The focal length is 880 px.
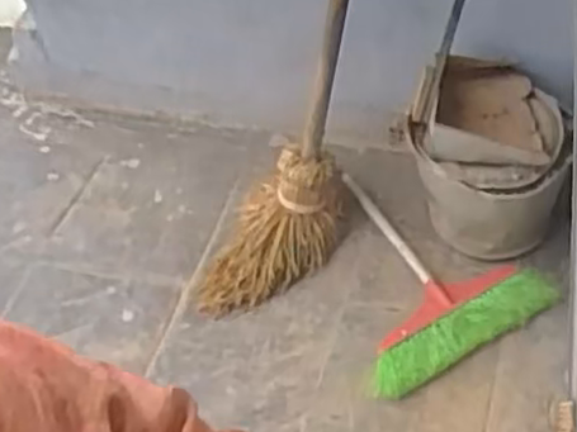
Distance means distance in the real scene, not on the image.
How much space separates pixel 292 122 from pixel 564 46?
2.206ft

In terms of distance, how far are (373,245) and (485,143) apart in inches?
14.59

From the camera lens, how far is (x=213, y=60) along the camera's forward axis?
2.08 metres

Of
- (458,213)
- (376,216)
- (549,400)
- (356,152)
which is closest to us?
(549,400)

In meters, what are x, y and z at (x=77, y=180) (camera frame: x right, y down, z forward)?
(-0.458, -0.085, 2.142)

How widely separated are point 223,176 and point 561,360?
0.92 m

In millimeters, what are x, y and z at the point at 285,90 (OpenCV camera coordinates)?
(-2, -285, 2030)

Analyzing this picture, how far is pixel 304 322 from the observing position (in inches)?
68.39

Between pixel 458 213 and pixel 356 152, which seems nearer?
pixel 458 213

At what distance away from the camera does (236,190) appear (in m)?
2.00

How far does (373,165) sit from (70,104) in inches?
30.61

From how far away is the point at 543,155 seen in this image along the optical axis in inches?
60.23

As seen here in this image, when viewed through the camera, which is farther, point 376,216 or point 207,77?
point 207,77

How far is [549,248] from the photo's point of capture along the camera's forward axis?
1695 mm

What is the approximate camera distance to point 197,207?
2.03 meters

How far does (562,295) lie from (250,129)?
0.88 metres

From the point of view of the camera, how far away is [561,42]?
5.767 ft

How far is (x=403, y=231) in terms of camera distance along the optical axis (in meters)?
1.88

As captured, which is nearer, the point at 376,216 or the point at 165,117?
the point at 376,216

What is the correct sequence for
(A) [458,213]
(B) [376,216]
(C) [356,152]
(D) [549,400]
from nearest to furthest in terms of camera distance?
(D) [549,400]
(A) [458,213]
(B) [376,216]
(C) [356,152]

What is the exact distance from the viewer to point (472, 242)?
173.3cm

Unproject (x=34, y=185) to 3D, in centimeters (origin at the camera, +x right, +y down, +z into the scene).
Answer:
(-56.1, -7.5, 219.7)

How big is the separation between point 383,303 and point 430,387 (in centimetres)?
20.8
